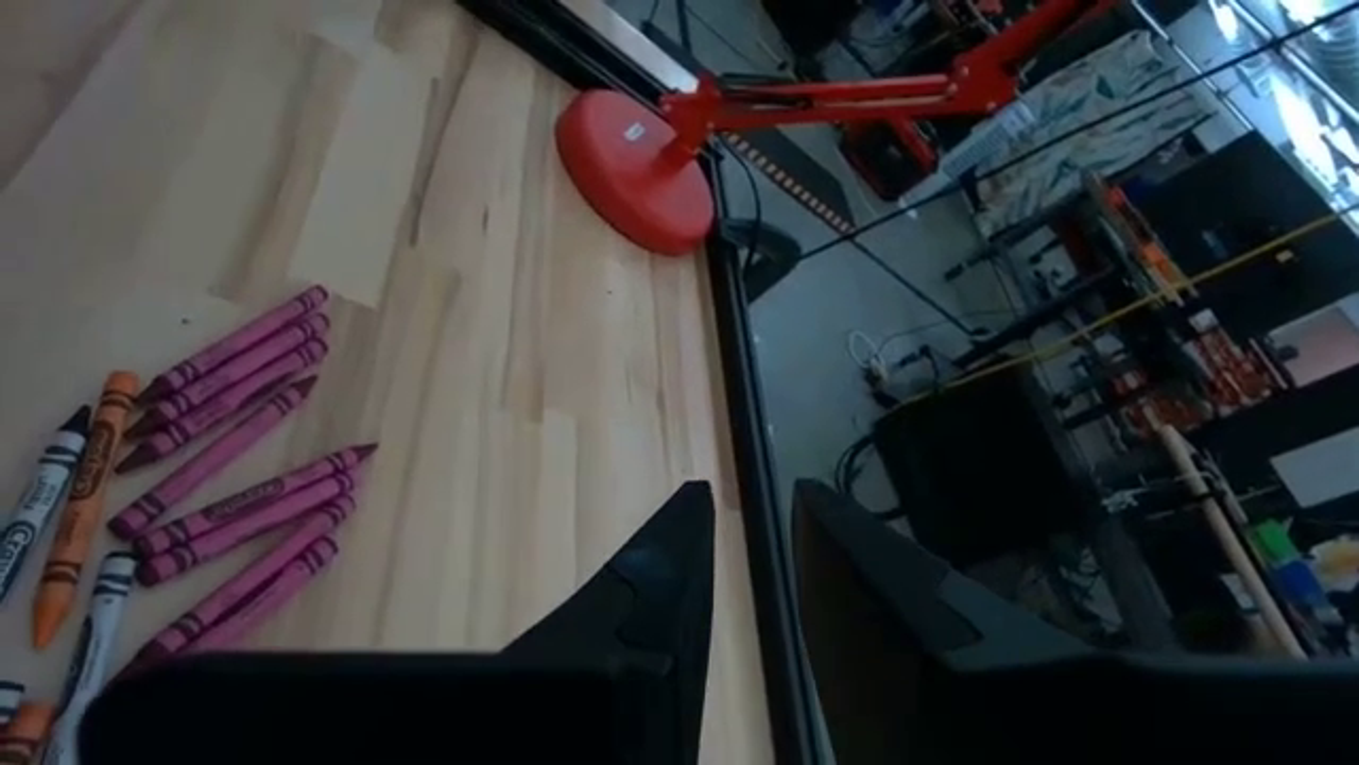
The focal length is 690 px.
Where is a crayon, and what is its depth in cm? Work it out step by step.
Pixel: (54, 598)
Edges: (38, 647), (128, 372)
Size in pixels = √((128 - 38)² + (647 - 372)²) = 289 px
True size ≈ 9.1 cm
Depth = focal length · true size / size in pixels = 690 · 9.1 / 289 = 21.7 cm
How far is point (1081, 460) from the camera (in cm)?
222.9
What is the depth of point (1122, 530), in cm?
224.7
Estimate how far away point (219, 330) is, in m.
0.28
